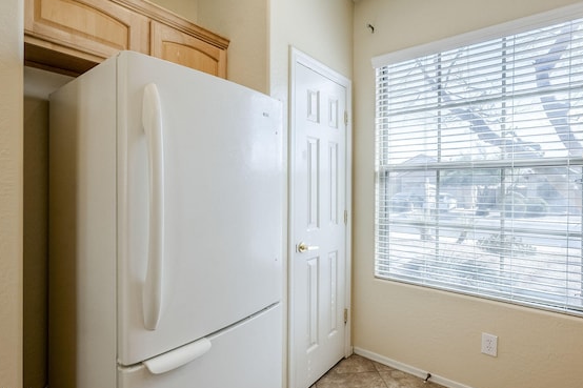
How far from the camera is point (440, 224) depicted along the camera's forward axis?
6.99 feet

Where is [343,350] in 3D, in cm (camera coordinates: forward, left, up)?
(244, -40, -120)

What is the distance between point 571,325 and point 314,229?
1486mm

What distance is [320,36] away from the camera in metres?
2.13

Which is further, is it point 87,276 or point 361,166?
point 361,166

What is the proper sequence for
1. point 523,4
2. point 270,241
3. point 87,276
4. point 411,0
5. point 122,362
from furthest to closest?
point 411,0
point 523,4
point 270,241
point 87,276
point 122,362

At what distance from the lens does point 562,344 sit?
5.63 feet

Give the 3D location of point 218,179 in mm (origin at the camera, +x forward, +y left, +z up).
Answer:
(1126, 257, 52)

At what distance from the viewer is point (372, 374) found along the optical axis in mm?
2224

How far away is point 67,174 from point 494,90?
7.43 ft

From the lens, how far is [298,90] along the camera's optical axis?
6.41 feet

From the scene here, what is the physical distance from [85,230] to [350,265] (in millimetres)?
1884

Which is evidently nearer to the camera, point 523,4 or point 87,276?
point 87,276

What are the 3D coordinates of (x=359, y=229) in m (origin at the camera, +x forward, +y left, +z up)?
(2.49, -0.53, -0.28)

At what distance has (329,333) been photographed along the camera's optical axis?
89.8 inches

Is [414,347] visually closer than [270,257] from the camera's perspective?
No

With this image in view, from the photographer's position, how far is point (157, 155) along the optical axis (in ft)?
3.02

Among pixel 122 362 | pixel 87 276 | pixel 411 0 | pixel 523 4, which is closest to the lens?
pixel 122 362

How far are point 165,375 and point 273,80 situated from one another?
4.72 ft

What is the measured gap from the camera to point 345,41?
2.40 metres

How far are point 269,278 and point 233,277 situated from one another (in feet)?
0.75

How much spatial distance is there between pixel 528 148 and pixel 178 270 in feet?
6.42

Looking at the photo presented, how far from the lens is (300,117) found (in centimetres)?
197
